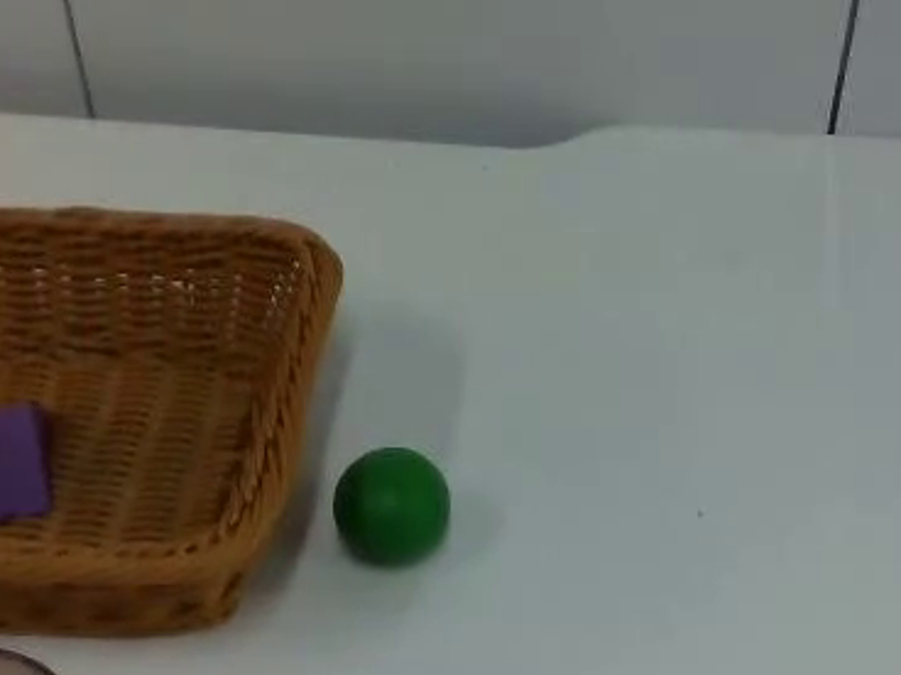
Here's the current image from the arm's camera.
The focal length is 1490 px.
Horizontal move in the image needed to bring the green ball at column 390, row 495 to the basket at column 167, row 336: left.
To place the basket at column 167, row 336 at the purple block at column 3, row 443, the robot would have to move it horizontally to the left in the image.
The green ball at column 390, row 495 is the target; the vertical direction the basket at column 167, row 336 needs to travel in the image is down.
The way the purple block at column 3, row 443 must go, vertically in the frame, to land at the basket at column 167, row 336 is up.
